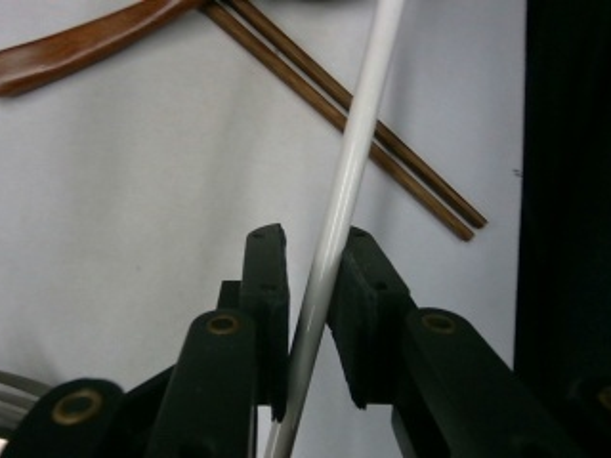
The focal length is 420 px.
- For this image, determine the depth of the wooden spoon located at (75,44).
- 152 mm
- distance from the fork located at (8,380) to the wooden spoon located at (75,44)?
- 129 mm
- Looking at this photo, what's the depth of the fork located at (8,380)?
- 143 mm
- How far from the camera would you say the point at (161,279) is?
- 152 mm
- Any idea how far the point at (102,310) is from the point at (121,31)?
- 107 mm
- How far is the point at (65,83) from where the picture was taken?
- 155 mm
